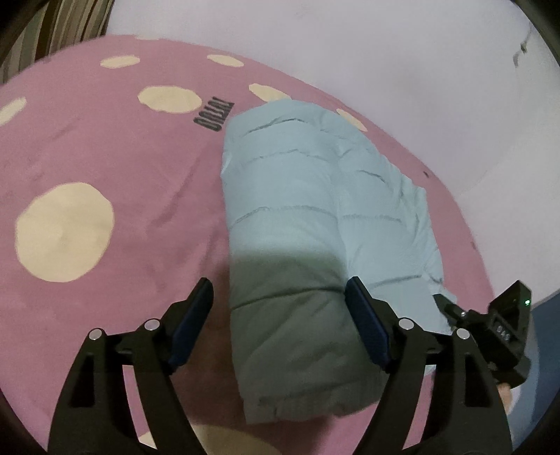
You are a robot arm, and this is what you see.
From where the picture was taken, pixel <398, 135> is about 69.4 cm away.
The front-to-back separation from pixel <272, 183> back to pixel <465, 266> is 26.5 cm.
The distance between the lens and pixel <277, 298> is 9.7 cm.
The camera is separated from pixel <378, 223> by 14.9 cm.
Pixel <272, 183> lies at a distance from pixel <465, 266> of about 55.6 cm.
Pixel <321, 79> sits 58.3 cm from the camera.
